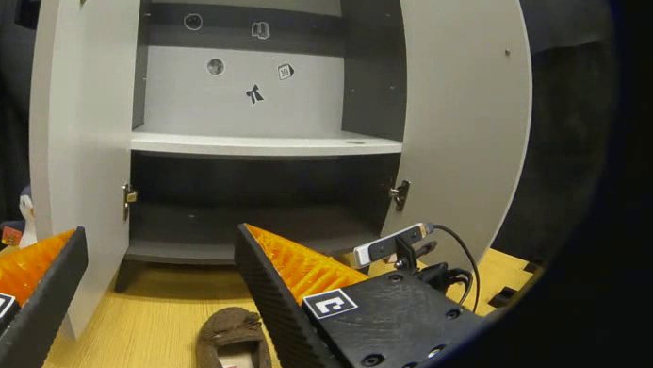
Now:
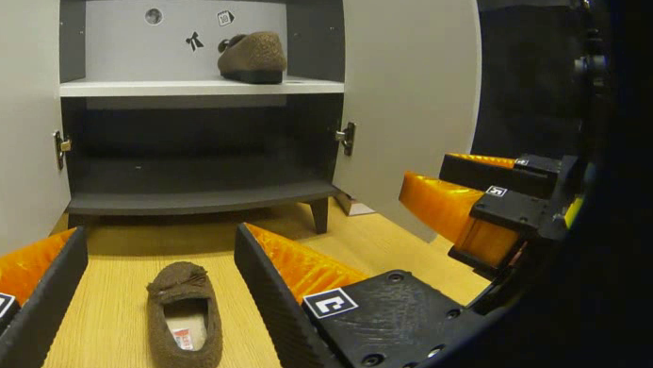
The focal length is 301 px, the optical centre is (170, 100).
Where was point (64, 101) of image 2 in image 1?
[133, 153]
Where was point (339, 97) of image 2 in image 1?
[396, 157]
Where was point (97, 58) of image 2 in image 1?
[157, 107]
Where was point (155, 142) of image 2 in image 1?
[209, 191]
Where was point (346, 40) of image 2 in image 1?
[407, 101]
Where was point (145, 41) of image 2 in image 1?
[206, 93]
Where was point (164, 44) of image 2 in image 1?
[225, 97]
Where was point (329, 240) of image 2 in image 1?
hidden
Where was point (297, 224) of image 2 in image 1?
hidden
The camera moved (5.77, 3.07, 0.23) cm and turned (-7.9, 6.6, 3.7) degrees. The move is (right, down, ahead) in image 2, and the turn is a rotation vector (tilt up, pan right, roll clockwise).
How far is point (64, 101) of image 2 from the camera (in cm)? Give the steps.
Match in image 1: (133, 153)
Lens distortion: too large to triangulate
Depth by eye ~ 47.5 cm
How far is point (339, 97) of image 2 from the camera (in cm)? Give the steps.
Match in image 1: (396, 157)
Lens distortion: too large to triangulate
Depth by eye ~ 46.8 cm
